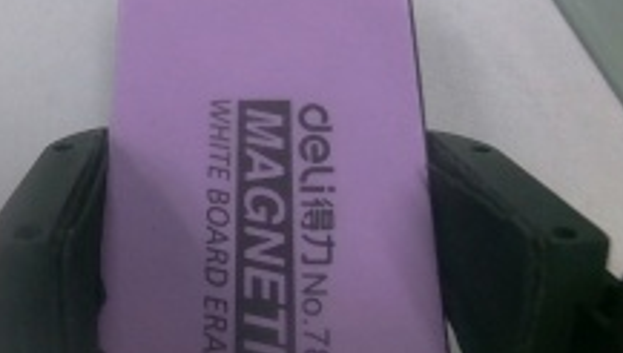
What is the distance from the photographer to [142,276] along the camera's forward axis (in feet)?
0.254

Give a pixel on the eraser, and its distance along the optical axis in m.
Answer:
[262, 210], 0.080 m

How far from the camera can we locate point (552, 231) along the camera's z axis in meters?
0.072

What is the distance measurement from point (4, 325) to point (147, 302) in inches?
0.70

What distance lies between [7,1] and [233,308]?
9.9 cm

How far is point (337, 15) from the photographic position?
89 millimetres

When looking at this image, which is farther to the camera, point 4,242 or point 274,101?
point 274,101

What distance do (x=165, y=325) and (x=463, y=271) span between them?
38 millimetres

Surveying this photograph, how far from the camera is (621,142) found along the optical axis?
13.5 centimetres

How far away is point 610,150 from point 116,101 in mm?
99

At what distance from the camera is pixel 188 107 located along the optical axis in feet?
0.274

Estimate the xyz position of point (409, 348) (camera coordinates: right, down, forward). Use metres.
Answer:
(0.011, 0.020, 0.078)

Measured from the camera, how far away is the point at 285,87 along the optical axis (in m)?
0.085

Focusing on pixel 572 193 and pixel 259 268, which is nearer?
pixel 259 268

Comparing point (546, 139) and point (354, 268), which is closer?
point (354, 268)

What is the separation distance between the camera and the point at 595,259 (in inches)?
2.82

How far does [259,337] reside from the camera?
7.6 cm

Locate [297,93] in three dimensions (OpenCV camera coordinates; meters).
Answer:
(-0.002, -0.011, 0.085)
